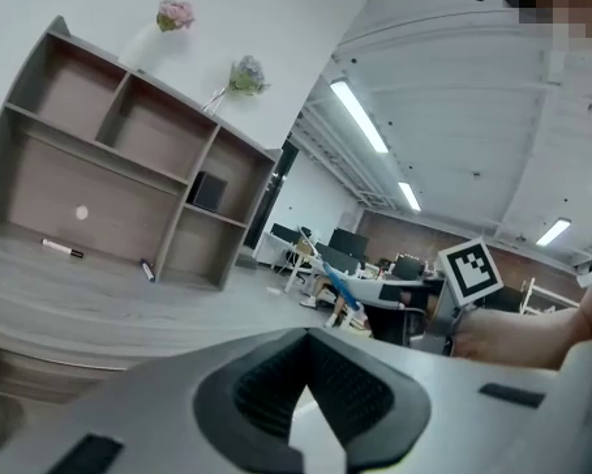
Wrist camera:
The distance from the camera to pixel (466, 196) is 287.9 cm.
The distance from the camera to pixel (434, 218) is 441.1 cm.
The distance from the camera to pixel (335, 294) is 292.4 cm.
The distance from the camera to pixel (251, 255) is 376.9 cm.
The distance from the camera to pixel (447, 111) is 156.6 cm.
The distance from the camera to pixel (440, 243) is 426.3 cm.
